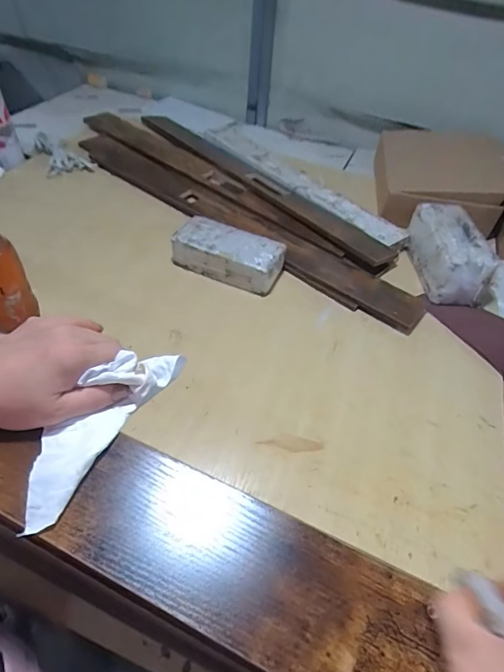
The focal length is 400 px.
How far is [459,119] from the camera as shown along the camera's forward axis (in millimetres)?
1349

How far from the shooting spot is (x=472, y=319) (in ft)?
2.487

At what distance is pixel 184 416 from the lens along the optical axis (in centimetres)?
57.8

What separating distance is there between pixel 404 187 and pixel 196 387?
745 mm

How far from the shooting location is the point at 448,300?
0.770 m

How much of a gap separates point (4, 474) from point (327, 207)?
0.829m

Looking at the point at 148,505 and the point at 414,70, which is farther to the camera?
the point at 414,70

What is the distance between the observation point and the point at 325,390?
618mm

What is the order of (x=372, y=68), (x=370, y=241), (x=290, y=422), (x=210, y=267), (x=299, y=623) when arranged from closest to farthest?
(x=299, y=623) → (x=290, y=422) → (x=210, y=267) → (x=370, y=241) → (x=372, y=68)

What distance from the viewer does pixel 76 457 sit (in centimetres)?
28.1

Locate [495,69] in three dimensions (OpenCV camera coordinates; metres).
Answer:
(0.737, -0.807, 1.235)

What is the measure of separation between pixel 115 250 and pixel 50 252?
0.623 feet

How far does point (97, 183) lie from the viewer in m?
0.984

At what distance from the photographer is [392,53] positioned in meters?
1.169

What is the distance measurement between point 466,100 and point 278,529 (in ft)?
4.958

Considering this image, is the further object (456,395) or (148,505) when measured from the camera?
(456,395)

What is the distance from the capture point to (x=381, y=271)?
32.32 inches

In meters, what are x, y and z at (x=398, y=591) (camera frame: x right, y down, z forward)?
(0.094, 0.164, 0.251)

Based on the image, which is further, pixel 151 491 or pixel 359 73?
pixel 359 73

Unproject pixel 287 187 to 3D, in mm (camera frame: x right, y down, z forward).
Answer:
(87, -359, 982)

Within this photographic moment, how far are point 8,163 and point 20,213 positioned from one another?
0.750 feet

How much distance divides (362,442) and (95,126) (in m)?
1.122

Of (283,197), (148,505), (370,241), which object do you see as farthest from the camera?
(283,197)
